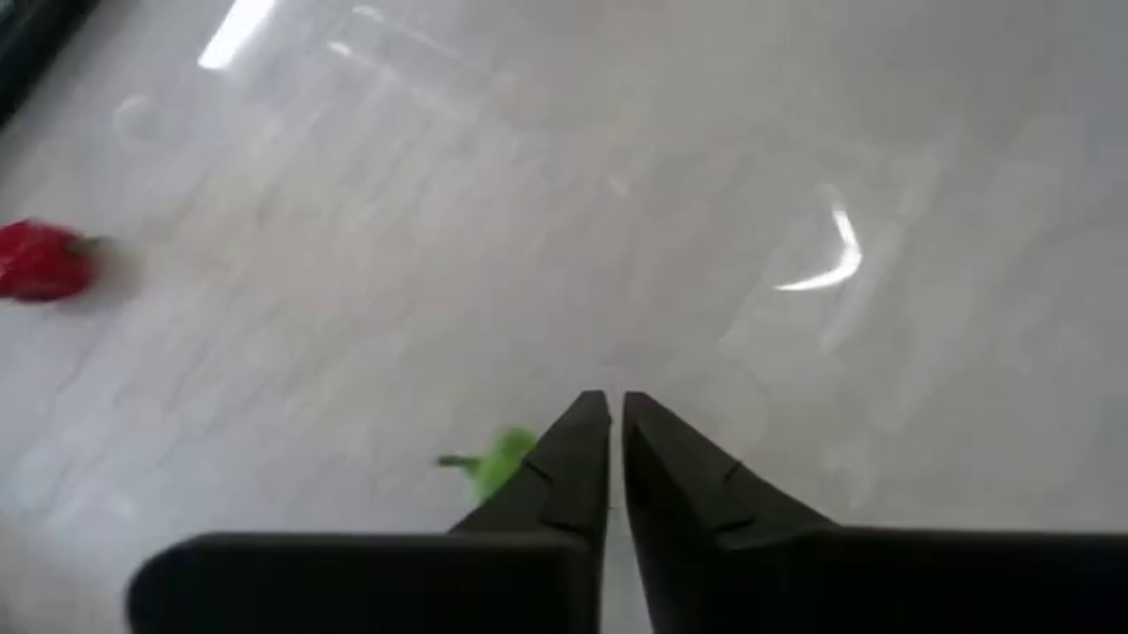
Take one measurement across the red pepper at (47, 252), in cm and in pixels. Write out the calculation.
True size ≈ 3.0 cm
Edges: (47, 224), (47, 300)
Size in the image = 300 - 224 = 76 px
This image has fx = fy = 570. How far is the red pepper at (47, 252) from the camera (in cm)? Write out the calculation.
Depth = focal length × true size / size in the image = 570 × 3.0 / 76 = 22.5 cm
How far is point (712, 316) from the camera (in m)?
0.19
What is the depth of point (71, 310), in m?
0.23
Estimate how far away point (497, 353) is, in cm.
19.6
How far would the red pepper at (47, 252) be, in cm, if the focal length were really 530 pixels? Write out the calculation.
Depth = focal length × true size / size in the image = 530 × 3.0 / 76 = 20.9 cm
